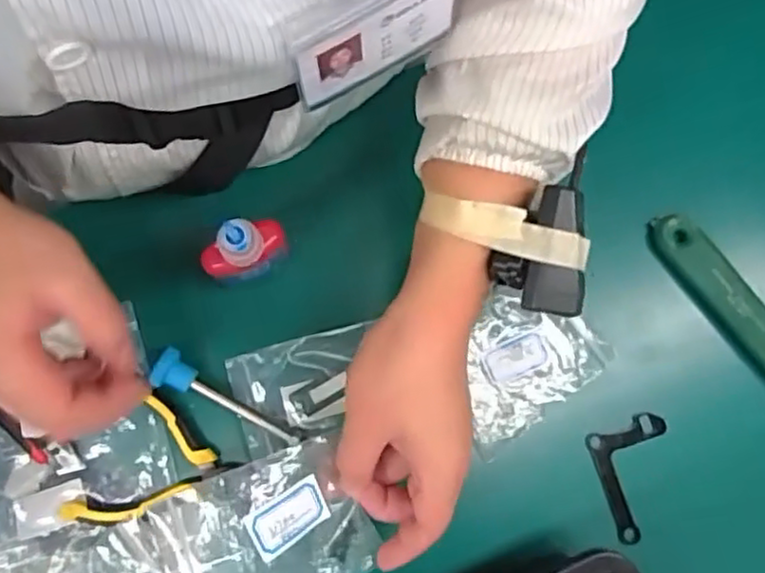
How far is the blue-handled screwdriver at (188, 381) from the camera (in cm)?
49.9
